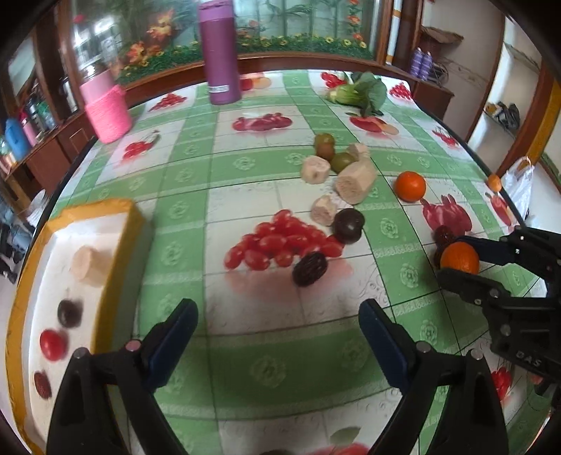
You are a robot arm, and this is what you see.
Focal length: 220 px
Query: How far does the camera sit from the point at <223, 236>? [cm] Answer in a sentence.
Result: The distance from the camera to the point at <223, 236> is 17.4 cm.
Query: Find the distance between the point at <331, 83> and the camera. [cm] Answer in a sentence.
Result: From where the picture was taken, the point at <331, 83> is about 38.2 cm away.
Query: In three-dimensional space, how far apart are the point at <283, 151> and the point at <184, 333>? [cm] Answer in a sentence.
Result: The Euclidean distance from the point at <283, 151> to the point at <184, 333> measures 21.8 cm.
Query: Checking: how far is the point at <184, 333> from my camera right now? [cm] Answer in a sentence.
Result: The depth of the point at <184, 333> is 8.9 cm.
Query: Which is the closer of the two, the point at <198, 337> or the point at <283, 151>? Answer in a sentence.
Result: Of the point at <198, 337> and the point at <283, 151>, the shallower in depth is the point at <198, 337>.
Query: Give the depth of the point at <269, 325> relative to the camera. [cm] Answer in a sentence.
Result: The range from the camera to the point at <269, 325> is 13.6 cm.
